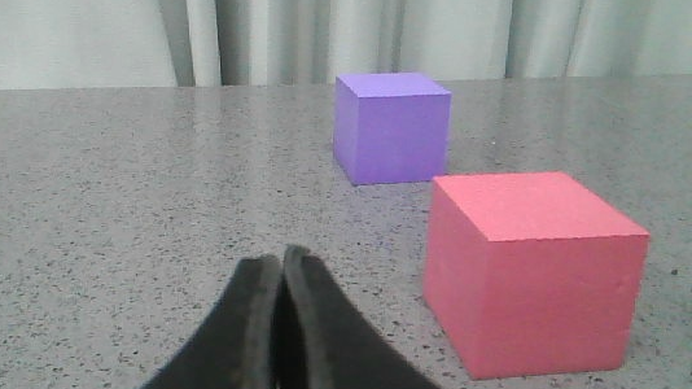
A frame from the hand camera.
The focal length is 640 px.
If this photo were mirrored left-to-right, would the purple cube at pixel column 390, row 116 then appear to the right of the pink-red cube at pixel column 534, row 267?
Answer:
yes
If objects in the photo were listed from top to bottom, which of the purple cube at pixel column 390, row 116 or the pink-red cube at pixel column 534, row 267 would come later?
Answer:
the pink-red cube
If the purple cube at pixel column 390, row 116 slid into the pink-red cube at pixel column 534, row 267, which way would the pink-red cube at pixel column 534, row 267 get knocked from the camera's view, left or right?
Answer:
right
